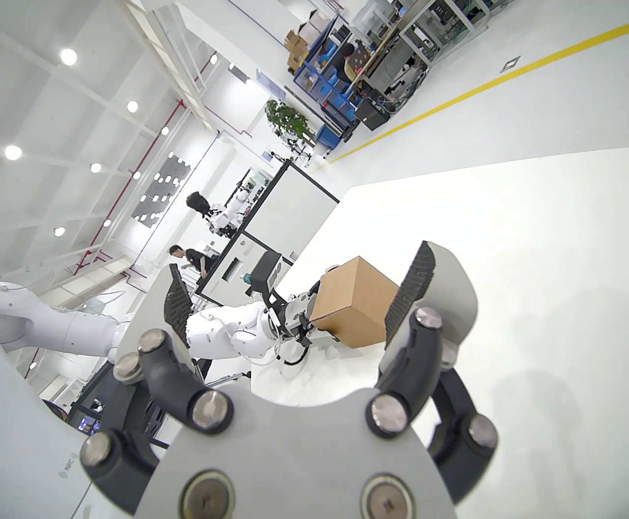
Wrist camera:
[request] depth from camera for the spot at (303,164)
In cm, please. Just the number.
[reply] 492.9
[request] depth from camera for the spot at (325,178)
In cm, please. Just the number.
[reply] 398.2
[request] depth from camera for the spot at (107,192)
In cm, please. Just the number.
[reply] 473.6
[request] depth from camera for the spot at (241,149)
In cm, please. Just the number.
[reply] 527.6
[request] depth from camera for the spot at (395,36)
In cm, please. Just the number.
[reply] 289.2
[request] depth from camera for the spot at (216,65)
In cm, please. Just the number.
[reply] 491.8
